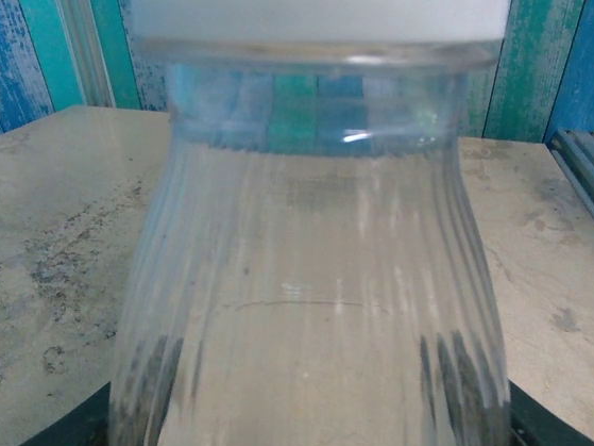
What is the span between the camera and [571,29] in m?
0.49

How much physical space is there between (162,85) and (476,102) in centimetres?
49.8

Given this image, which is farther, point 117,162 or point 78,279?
point 117,162

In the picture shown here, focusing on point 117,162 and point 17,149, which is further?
point 17,149

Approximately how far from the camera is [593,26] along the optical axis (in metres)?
0.49

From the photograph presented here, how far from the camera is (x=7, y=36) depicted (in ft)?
1.87

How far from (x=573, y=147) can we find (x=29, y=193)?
24.46 inches

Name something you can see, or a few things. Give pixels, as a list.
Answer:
- white cap (319, 11)
- bottle (314, 309)

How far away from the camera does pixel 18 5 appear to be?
1.895 feet

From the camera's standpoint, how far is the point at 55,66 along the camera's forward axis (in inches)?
25.51

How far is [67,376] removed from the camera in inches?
9.09

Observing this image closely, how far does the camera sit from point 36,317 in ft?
0.88

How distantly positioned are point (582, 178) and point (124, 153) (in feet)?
1.74

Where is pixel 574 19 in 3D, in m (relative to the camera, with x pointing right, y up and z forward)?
(0.338, 0.247, 0.487)

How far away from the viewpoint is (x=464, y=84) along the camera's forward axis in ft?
1.78

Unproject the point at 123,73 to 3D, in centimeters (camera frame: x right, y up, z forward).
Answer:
(-29.4, 25.3, 70.1)

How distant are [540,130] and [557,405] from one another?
18.35 inches

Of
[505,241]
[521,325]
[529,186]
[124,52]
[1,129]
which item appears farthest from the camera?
[124,52]
